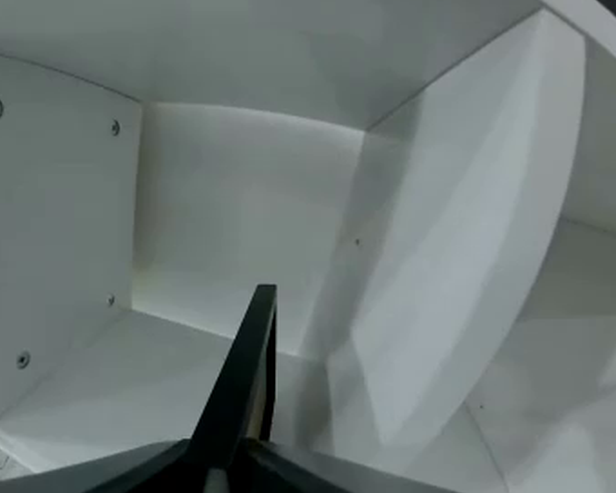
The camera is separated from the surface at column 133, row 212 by 26.3 centimetres.
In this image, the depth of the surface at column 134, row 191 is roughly 26.4 centimetres.
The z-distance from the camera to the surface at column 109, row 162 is 20.8 centimetres.
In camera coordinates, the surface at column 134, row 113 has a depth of 23.6 centimetres.
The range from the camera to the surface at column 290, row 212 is 29.2 centimetres.
